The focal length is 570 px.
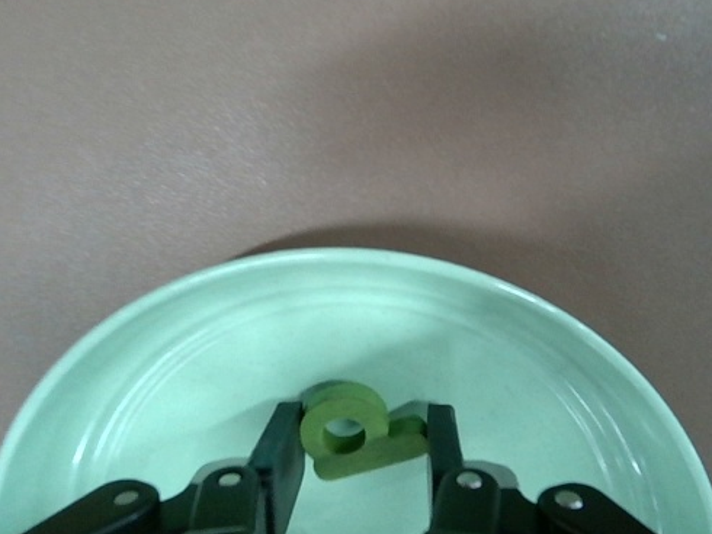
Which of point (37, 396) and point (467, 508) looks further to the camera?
point (37, 396)

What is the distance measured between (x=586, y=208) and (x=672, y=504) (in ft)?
0.27

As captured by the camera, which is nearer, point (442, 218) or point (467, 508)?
point (467, 508)

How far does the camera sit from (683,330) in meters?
0.15

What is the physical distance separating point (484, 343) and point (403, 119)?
0.214ft

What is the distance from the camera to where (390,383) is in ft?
0.53

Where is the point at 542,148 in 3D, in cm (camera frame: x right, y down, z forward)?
(5.1, -3.2, 14.8)

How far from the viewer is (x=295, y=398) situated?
167 millimetres

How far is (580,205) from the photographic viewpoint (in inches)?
5.90

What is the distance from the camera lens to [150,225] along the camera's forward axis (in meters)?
0.16

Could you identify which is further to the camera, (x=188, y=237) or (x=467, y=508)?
(x=188, y=237)

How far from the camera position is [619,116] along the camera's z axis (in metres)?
0.14

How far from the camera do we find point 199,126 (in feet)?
0.51

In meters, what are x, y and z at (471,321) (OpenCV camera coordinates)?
(0.031, 0.015, 0.151)

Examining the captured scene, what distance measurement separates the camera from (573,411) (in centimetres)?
15.6

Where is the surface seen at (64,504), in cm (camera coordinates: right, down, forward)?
(-8.5, 7.0, 17.5)

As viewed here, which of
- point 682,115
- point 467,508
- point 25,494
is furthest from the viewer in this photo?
point 25,494

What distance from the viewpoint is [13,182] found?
0.540 feet

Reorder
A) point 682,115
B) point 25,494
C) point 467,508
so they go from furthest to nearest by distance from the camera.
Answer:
point 25,494 > point 682,115 > point 467,508

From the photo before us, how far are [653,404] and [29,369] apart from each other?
0.18 m

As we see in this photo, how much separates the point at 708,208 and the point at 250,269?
12.3 centimetres

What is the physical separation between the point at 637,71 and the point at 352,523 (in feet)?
0.50

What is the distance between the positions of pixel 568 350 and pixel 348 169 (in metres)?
0.07
